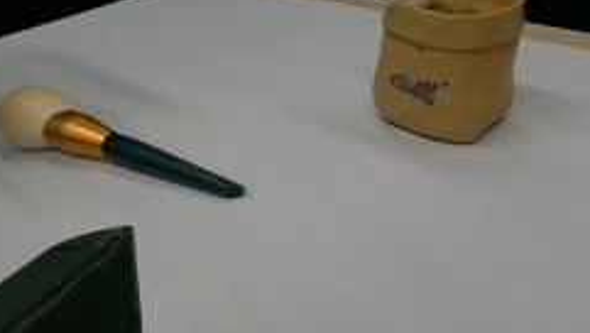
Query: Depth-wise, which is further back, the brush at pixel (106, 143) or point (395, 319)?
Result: The brush at pixel (106, 143)
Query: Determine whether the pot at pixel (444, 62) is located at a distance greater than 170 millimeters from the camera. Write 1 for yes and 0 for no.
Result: 1
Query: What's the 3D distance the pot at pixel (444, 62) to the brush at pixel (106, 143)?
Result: ~201 millimeters
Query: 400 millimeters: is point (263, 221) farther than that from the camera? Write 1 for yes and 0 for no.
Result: 0
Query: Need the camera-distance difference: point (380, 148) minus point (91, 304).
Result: ~245 millimeters
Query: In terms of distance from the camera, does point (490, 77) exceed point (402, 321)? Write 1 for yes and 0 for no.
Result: 1
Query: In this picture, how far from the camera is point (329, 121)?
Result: ~352 millimeters
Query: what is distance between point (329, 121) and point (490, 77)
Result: ~108 millimeters
